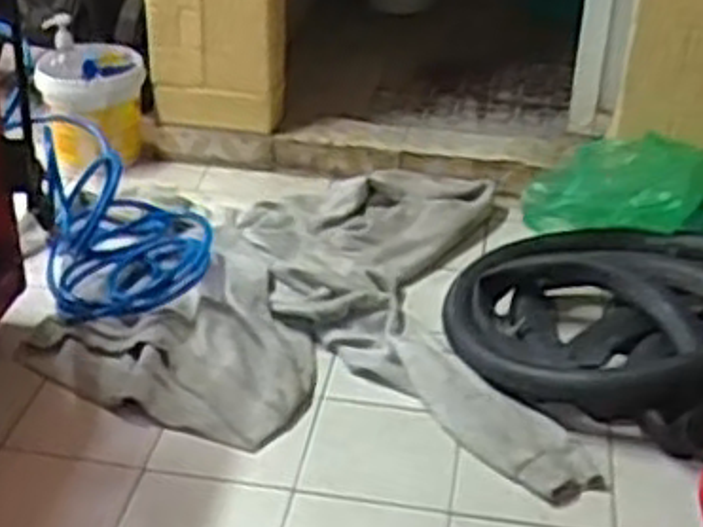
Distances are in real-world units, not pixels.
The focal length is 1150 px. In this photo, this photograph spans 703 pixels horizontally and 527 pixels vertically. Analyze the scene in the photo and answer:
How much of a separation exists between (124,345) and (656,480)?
2.639 feet

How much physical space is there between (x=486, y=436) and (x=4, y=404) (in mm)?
689

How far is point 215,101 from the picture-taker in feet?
7.785

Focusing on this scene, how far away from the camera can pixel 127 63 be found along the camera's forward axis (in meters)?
2.337

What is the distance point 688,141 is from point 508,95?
611 millimetres

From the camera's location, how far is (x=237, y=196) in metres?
2.276

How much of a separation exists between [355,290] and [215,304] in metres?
0.230

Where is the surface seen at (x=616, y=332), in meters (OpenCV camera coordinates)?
(0.407, 0.107, 1.780)

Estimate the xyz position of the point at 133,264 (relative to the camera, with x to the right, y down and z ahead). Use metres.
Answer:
(-0.376, 0.002, 1.961)

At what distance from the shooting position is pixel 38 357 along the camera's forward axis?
171.6cm

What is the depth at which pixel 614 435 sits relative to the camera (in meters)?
1.627

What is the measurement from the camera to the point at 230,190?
2303 millimetres

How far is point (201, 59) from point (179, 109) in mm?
139

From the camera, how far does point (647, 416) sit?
1602 mm

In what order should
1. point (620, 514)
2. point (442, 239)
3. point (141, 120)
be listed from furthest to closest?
point (141, 120) → point (442, 239) → point (620, 514)

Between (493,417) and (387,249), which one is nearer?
(493,417)

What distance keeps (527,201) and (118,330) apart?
79.0 cm

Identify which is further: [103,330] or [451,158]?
[451,158]

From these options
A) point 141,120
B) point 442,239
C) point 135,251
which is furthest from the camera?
point 141,120

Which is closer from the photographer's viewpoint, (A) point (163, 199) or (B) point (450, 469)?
(B) point (450, 469)

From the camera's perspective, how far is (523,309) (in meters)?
1.925

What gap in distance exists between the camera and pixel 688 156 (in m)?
2.174

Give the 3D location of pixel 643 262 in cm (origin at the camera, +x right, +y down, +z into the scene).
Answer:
(48.8, -0.1, 194.9)
